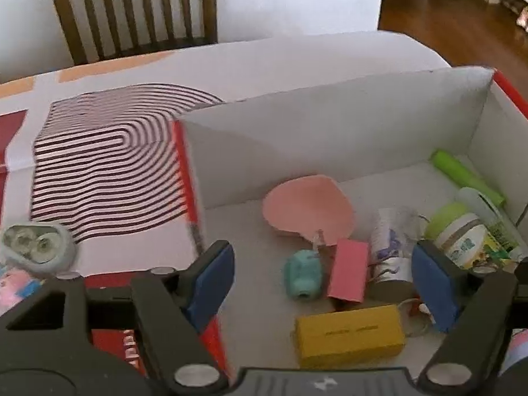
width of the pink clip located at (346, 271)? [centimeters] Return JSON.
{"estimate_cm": 2.6}
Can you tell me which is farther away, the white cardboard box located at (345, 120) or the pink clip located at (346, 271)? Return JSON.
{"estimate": "white cardboard box"}
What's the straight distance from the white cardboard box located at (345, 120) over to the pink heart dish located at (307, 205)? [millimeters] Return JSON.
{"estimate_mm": 76}
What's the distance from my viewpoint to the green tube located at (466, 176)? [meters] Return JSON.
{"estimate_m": 0.390}
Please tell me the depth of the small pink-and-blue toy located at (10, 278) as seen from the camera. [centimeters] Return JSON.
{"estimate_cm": 26.2}
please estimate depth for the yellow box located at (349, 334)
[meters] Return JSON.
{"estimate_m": 0.261}
